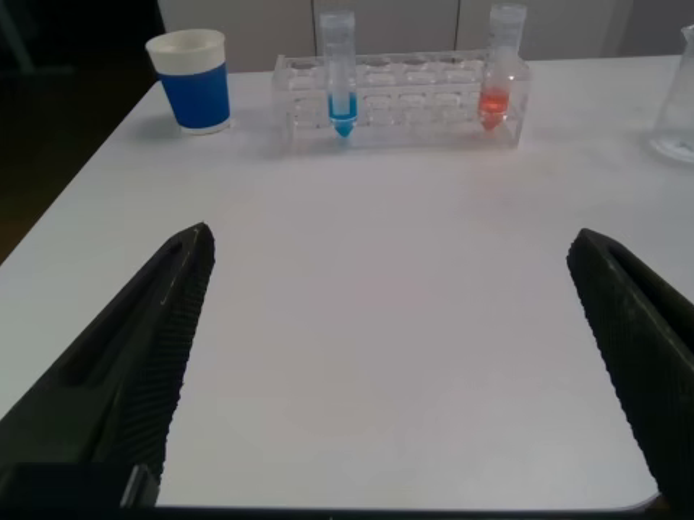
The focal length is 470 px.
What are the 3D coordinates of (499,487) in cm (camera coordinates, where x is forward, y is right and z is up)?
(21.8, 7.2, -10.7)

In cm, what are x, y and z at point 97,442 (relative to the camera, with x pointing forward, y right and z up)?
(6.7, -3.6, -2.6)

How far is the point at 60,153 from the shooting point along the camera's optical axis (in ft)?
6.930

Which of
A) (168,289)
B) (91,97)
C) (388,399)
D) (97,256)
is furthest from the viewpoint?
(91,97)

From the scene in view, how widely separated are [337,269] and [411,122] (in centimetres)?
19.6

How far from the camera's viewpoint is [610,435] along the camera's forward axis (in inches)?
9.23

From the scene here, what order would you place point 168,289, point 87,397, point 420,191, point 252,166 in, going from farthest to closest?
point 252,166 > point 420,191 > point 168,289 > point 87,397

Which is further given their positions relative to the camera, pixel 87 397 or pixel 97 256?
pixel 97 256

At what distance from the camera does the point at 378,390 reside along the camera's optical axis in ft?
0.855

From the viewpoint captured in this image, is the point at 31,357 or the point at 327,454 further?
the point at 31,357

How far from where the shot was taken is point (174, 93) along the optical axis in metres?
0.474

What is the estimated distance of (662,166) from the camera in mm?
423

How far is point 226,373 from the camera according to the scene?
0.274m

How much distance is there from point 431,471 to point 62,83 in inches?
128.50

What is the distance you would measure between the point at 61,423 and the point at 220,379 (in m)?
0.211

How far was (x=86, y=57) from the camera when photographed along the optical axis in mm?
3079

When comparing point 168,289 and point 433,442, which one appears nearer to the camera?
point 168,289

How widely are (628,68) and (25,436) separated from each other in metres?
0.727

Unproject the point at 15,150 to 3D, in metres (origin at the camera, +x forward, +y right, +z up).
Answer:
(2.153, -1.542, 0.507)

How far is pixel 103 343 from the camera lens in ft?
0.265

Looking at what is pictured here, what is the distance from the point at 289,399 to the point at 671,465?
0.205 meters

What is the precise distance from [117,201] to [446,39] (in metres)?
1.148

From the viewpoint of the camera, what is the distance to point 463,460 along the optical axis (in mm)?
229
